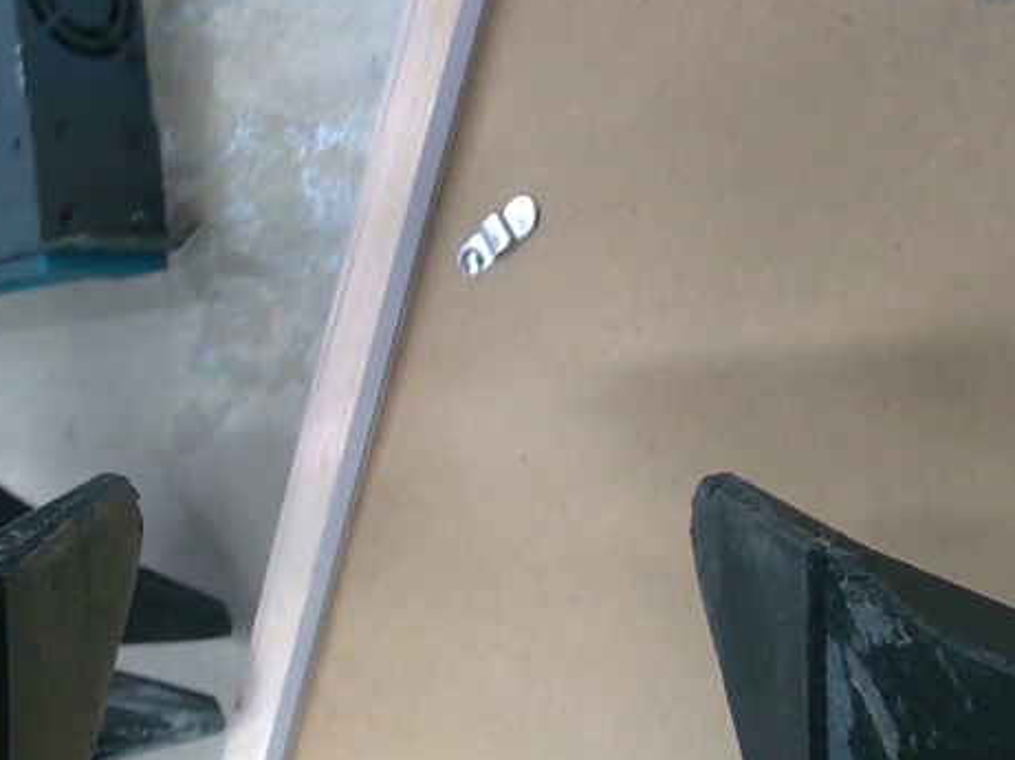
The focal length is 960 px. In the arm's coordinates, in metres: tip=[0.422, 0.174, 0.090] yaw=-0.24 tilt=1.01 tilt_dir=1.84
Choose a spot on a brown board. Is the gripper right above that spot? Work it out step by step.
Brown board: pixel (923, 278)
Spot straight below the gripper: (625, 447)
Gap right in the image ~ 0.059 m
Gap up in the image ~ 0.034 m
Image right, in the arm's axes = (cos(yaw), sin(yaw)) = (cos(-0.24), sin(-0.24)) = (0.971, -0.238)
Image up, in the arm's axes = (-sin(yaw), cos(yaw)) = (0.238, 0.971)
Move = gap right * image right + gap up * image up = 0.059 * (0.971, -0.238) + 0.034 * (0.238, 0.971) = (0.065, 0.019) m
Target = tip + move = (0.422, 0.174) + (0.065, 0.019) = (0.487, 0.193) m
Distance to move = sqrt(0.065**2 + 0.019**2) = 0.068 m
Lined up (within 0.02 m)? 0.068 >= 0.02, so no
